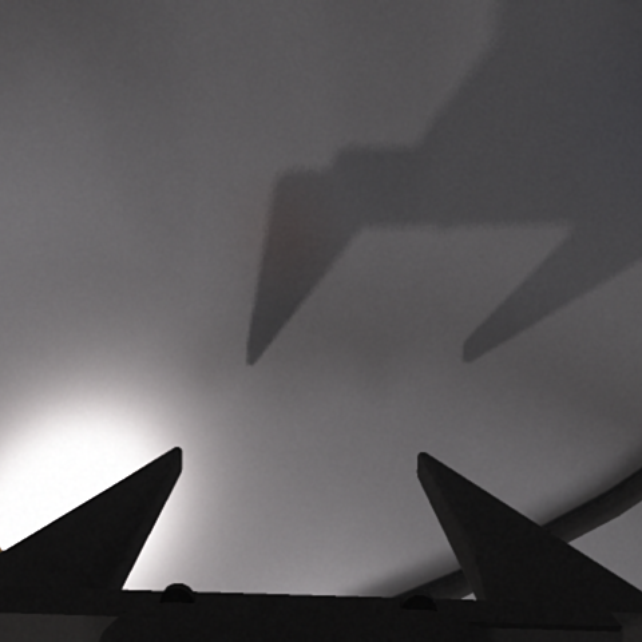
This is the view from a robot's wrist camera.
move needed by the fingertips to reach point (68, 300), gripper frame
0.08m to the left, 0.04m up, 0.03m forward
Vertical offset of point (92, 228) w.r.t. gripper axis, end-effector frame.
0.06m up
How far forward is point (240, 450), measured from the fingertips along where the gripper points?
0.04m
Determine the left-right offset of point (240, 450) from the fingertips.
0.02m to the left
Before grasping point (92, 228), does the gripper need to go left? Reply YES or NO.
YES
